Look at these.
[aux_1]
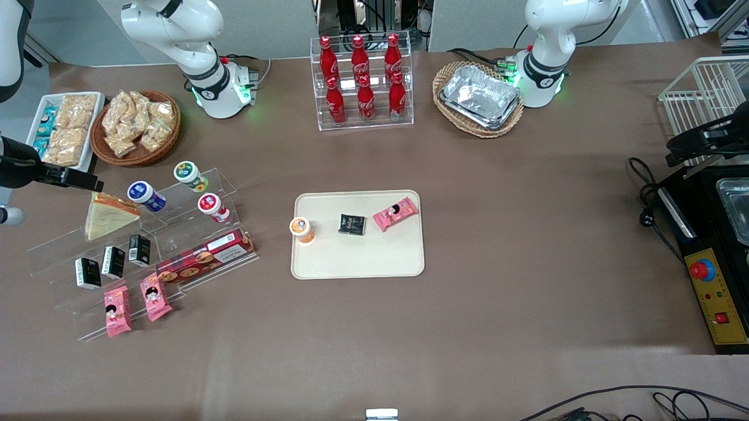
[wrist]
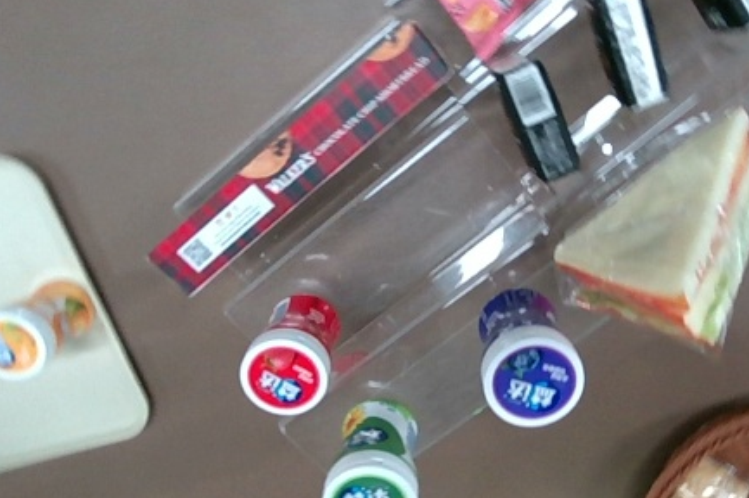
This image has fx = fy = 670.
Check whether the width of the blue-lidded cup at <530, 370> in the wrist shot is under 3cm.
no

